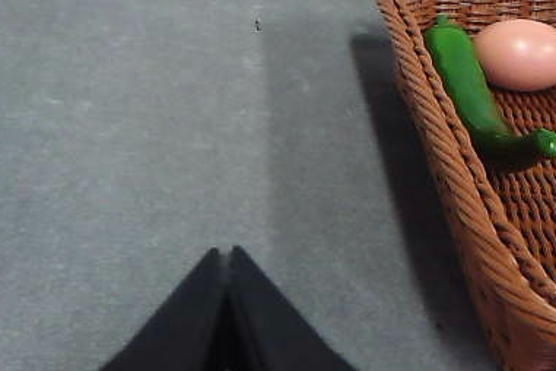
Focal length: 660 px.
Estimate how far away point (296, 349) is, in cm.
8.4
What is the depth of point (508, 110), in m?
0.39
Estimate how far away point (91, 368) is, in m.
0.23
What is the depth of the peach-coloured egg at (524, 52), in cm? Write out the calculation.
True size ≈ 4.3 cm
Edge pixels: (524, 19), (524, 91)
Size in the image = 91 − 19 = 72 px
Distance from the camera = focal length × true size / size in the image = 660 × 4.3 / 72 = 39.4 cm
